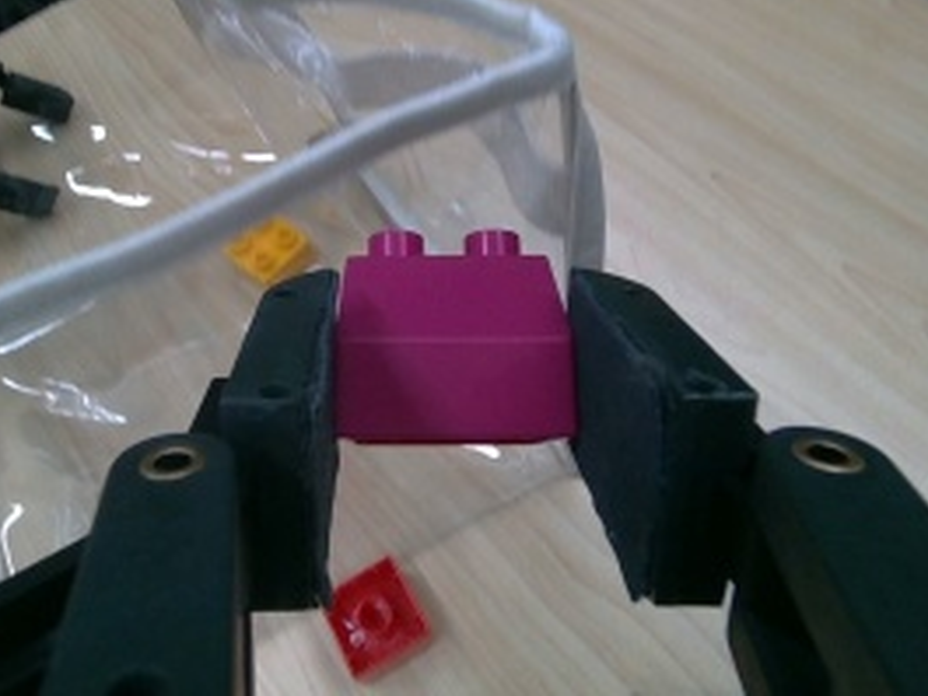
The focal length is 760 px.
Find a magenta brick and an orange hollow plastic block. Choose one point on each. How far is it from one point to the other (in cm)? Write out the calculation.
Magenta brick: pixel (453, 323), depth ≈ 9.9 cm
Orange hollow plastic block: pixel (271, 253), depth ≈ 36.8 cm
Gap in the image plane ≈ 6.7 cm
Depth gap = 36.8 − 9.9 = 26.9 cm
Total distance = √(gap in the image plane² + depth gap²) = √(6.7² + 26.9²) = 27.7 cm
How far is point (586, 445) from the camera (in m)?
0.095
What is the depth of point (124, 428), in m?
0.353
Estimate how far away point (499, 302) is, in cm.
10.4
